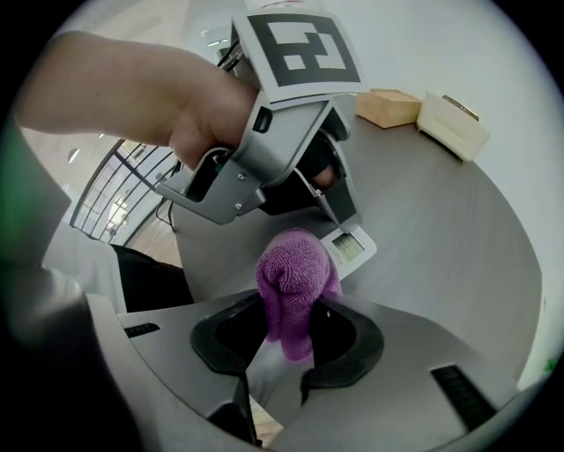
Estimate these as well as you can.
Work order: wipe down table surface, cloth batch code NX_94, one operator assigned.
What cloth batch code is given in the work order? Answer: The cloth batch code is NX_94.
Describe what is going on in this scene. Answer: A gripper with black fingertips is holding a soft cloth over a grey table, and a person's hand is working a second gripper with a black-and-white marker on it. A small white device with a screen lies on the table. A wooden-coloured block and a cream-coloured item sit farther back.
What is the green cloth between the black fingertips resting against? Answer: The cloth between the black fingertips is purple, not green.
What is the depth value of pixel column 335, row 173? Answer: 11.3 centimetres.
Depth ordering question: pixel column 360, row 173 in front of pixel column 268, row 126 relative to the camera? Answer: No.
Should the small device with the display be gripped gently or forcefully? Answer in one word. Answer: Gently
